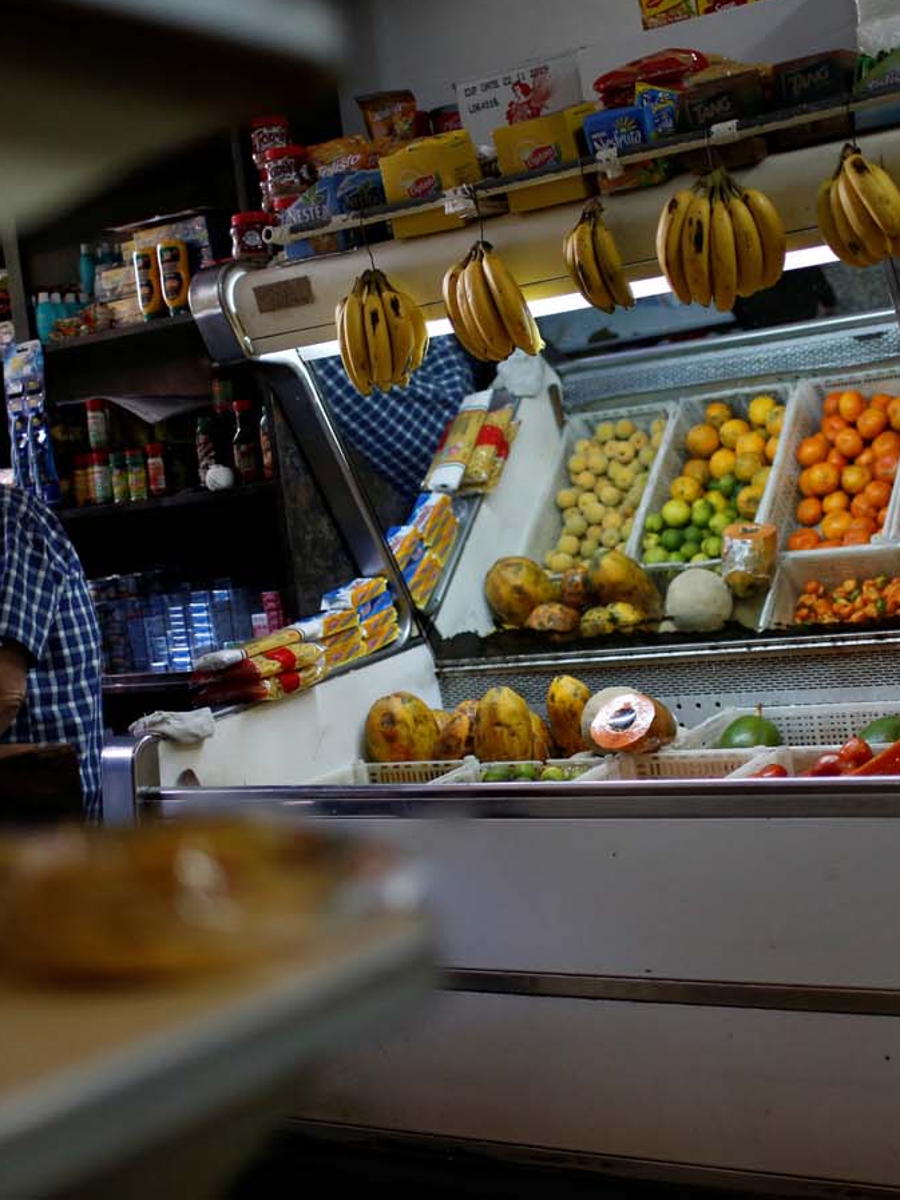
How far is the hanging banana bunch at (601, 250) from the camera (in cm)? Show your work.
Edges: (586, 201), (622, 310)
Real span ≈ 25.0 cm
Span in pixels = √((622 - 586)² + (310 - 201)²) = 115 px
Focal length ≈ 1490 px
Distance from the camera = focal length · real span / span in pixels = 1490 · 25.0 / 115 = 323.9 cm
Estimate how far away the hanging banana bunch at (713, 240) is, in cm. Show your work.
Edges: (721, 171), (721, 311)
Real span ≈ 28.9 cm
Span in pixels = 311 - 171 = 140 px
Distance from the camera = focal length · real span / span in pixels = 1490 · 28.9 / 140 = 307.6 cm
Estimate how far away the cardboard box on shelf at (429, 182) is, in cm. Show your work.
Edges: (383, 191), (480, 172)
Real span ≈ 23.0 cm
Span in pixels = √((480 - 383)² + (191 - 172)²) = 99 px
Distance from the camera = focal length · real span / span in pixels = 1490 · 23.0 / 99 = 346.2 cm
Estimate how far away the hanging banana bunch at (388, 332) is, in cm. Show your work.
Edges: (371, 268), (371, 395)
Real span ≈ 29.9 cm
Span in pixels = 395 - 268 = 127 px
Distance from the camera = focal length · real span / span in pixels = 1490 · 29.9 / 127 = 350.8 cm
